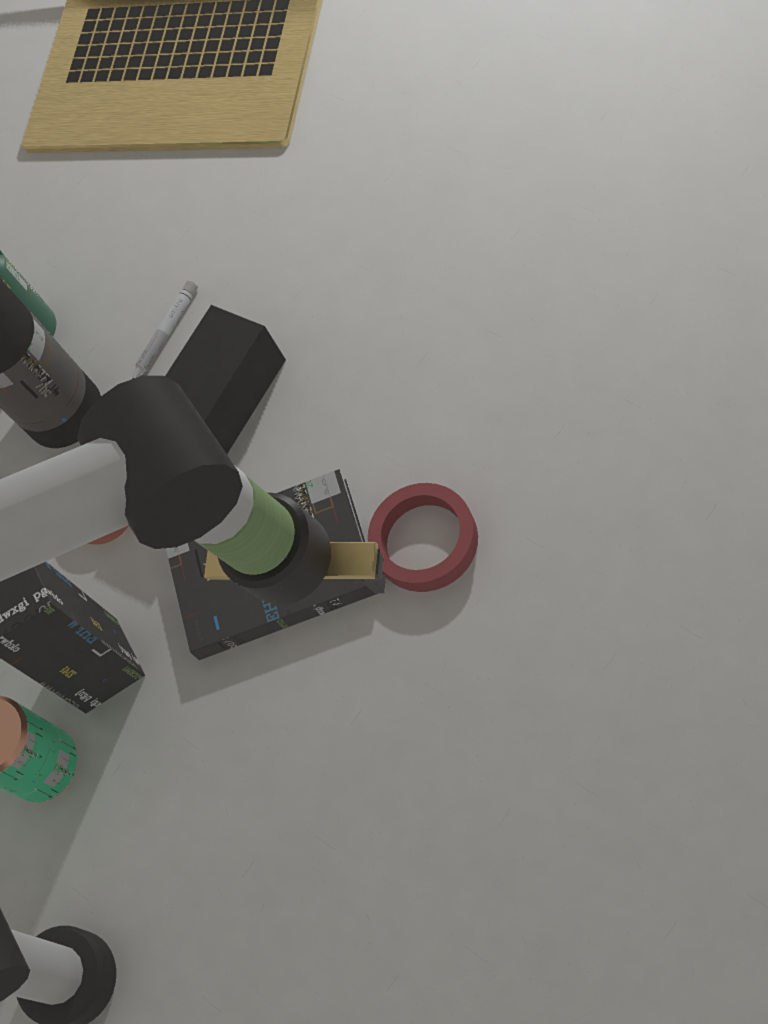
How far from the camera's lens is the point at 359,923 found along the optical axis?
1252mm

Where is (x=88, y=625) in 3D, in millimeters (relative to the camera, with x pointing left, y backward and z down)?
(264, -1302, 101)

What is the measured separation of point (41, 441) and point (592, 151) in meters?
0.650

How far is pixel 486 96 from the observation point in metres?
1.581

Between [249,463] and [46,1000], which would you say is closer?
[46,1000]

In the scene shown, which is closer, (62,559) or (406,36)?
(62,559)

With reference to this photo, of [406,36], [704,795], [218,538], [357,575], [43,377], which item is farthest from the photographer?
[406,36]

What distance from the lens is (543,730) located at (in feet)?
4.200

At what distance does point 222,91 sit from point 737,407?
0.711 metres

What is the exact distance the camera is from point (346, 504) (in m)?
1.394

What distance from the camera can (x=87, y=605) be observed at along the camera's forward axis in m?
1.347

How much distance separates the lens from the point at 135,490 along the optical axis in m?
0.755

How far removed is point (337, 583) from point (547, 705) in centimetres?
22.7

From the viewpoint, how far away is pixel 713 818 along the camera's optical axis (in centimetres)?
121.3

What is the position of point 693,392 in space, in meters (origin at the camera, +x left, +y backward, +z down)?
(-0.292, -1.375, -0.113)

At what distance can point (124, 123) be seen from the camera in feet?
5.523

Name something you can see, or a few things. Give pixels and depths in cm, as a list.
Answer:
- marker (165, 328): 154.8 cm
- box (64, 638): 127.6 cm

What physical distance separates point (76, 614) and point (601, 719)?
0.470 metres
